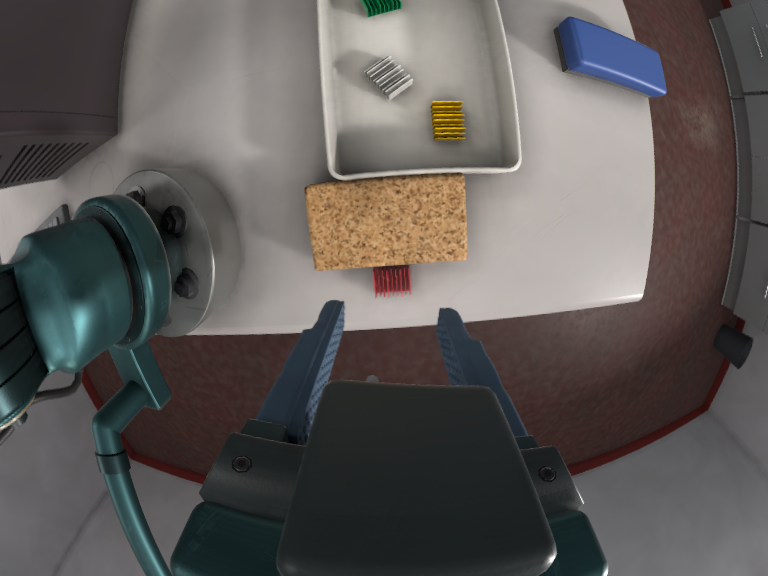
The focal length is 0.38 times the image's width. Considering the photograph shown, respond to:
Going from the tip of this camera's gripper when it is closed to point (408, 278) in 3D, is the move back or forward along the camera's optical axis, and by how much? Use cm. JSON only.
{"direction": "forward", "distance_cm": 6.6}

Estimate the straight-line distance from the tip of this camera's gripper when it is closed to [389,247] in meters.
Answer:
0.054

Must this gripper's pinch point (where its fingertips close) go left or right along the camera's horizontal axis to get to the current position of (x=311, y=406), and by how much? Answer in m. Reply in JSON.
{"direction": "left", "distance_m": 0.028}

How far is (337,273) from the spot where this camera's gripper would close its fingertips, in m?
0.084

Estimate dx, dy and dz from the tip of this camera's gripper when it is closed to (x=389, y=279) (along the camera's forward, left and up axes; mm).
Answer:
(67, 0, 24)

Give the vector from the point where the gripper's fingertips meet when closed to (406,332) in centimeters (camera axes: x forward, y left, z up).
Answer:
(92.5, -8.1, -15.2)

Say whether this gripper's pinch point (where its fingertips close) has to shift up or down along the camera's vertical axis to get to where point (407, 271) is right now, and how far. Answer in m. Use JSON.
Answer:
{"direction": "up", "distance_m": 0.030}

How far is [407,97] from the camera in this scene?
184mm

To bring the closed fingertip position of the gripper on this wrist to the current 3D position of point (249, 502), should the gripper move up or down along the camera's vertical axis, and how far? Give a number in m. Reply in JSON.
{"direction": "down", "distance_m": 0.024}

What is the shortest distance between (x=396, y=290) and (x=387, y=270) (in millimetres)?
22

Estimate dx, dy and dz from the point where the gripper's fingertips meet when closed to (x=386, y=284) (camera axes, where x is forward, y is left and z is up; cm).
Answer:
(6.8, 0.2, 2.0)

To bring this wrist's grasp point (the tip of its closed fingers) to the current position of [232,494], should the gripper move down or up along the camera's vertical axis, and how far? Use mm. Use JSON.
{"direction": "down", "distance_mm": 23}

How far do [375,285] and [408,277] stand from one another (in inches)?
1.11

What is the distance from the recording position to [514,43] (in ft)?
0.535

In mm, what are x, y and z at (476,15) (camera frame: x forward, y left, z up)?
(154, -75, 222)

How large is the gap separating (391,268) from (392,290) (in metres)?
0.018

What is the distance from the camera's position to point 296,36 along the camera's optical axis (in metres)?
0.167

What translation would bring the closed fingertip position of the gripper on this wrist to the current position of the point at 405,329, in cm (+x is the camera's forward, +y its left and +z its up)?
(92.0, -7.7, -14.0)

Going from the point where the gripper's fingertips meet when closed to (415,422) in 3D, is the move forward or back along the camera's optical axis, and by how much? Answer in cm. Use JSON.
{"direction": "back", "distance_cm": 12.8}

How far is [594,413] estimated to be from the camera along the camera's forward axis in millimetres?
1262
